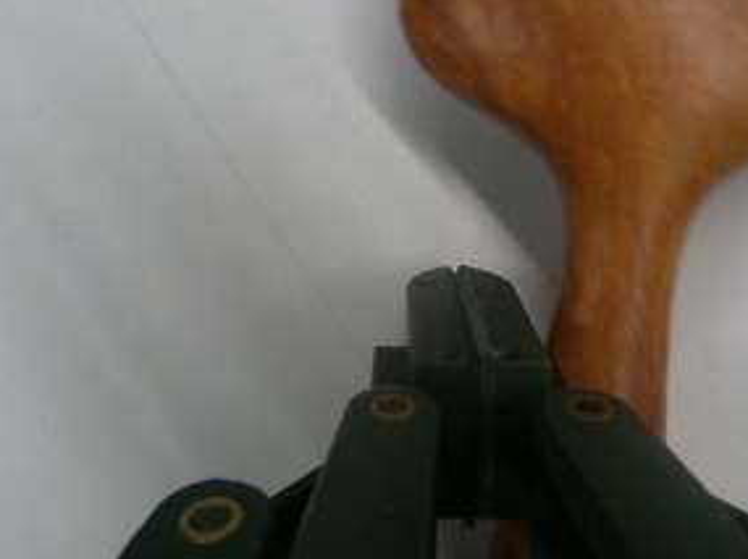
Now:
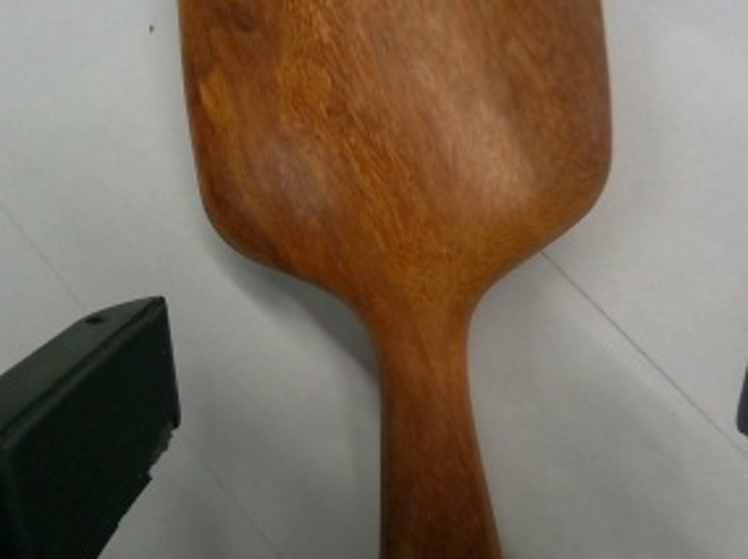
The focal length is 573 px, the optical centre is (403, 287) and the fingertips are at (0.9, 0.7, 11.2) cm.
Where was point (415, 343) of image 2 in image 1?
[632, 217]
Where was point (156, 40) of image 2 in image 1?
out of view
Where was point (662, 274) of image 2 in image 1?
out of view
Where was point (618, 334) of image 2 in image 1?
out of view
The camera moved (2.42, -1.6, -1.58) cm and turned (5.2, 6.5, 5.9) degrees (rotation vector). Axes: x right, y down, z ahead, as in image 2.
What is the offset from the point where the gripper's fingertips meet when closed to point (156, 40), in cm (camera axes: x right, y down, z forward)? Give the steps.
In image 1: out of view, so can't triangulate
Estimated depth ≈ 15.4 cm
Right of the camera = (x - centre x) · depth / focal length = (156 - 403) · 15.4 / 573 = -6.6 cm
Down from the camera = (y - centre y) · depth / focal length = (40 - 287) · 15.4 / 573 = -6.6 cm
Offset = (right, down, depth) - fingertips = (-6.6, -6.6, 15.4) - (0.9, 0.7, 11.2) = (-7.5, -7.3, 4.2) cm
Would closing now pinch that exact spot? no
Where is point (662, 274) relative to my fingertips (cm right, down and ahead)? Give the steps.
In image 1: out of view, so can't triangulate
Estimated depth ≈ 13.5 cm
Right of the camera = (x - centre x) · depth / focal length = (662 - 403) · 13.5 / 573 = 6.1 cm
Down from the camera = (y - centre y) · depth / focal length = (274 - 287) · 13.5 / 573 = -0.3 cm
Offset = (right, down, depth) - fingertips = (6.1, -0.3, 13.5) - (0.9, 0.7, 11.2) = (5.2, -1.0, 2.3) cm
Would closing now pinch that exact spot? no
